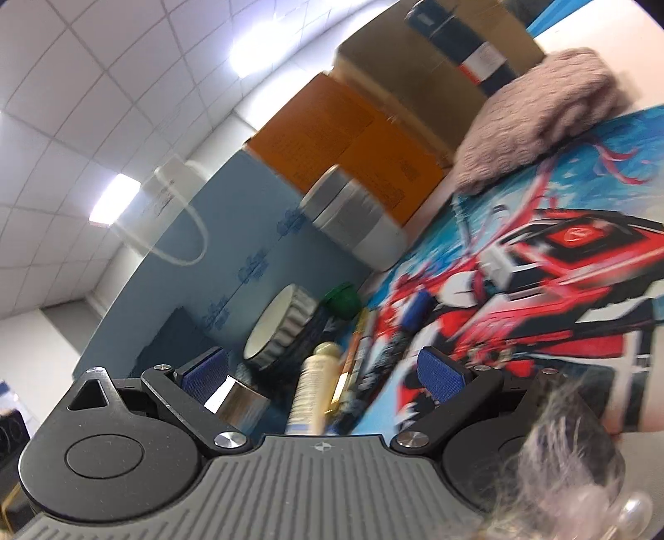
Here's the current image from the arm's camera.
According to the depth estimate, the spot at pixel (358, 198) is 39 cm from the camera.
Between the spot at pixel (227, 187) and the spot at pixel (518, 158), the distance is 38 cm.
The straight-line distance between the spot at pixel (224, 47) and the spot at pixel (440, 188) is 315 cm.
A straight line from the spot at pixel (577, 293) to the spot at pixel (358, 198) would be 30 cm long.
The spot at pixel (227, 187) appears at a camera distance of 43 cm.
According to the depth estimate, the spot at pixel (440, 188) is 47 cm from the camera.
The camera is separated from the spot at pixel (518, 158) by 25 cm.
